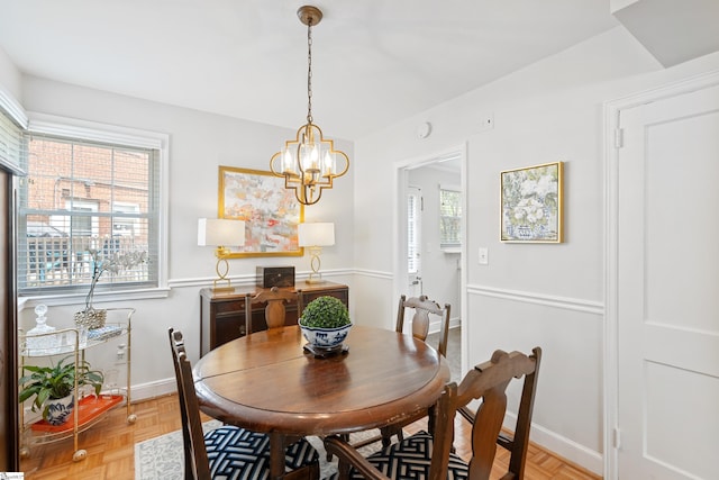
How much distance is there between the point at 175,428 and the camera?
252 cm

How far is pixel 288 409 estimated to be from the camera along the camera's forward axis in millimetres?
1189

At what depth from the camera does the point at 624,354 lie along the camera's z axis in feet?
6.22

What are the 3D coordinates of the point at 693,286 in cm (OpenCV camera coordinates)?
(164, 23, 167)

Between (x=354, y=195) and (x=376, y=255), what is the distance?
2.75 ft

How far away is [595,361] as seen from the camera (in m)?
2.02

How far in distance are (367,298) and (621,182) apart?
2657 millimetres

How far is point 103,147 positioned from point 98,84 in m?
0.49

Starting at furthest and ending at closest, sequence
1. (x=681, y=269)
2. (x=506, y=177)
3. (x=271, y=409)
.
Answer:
(x=506, y=177) > (x=681, y=269) > (x=271, y=409)

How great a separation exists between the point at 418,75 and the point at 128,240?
2748mm

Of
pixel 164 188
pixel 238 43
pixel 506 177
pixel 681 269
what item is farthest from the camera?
pixel 164 188

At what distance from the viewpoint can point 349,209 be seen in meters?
4.14

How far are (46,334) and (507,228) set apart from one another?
10.1 ft

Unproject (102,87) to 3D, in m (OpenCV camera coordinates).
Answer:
(-2.05, -1.22, 2.71)

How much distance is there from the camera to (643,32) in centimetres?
146

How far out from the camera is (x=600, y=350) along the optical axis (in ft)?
6.58

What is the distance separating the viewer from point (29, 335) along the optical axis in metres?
2.11

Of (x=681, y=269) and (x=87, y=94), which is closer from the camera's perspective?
(x=681, y=269)

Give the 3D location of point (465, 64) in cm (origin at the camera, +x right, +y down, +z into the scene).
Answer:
(73, -121, 235)

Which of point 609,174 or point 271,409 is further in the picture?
point 609,174

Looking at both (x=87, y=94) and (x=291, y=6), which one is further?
(x=87, y=94)

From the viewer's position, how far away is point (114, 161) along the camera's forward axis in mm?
2887

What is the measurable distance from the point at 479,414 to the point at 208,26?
7.58ft
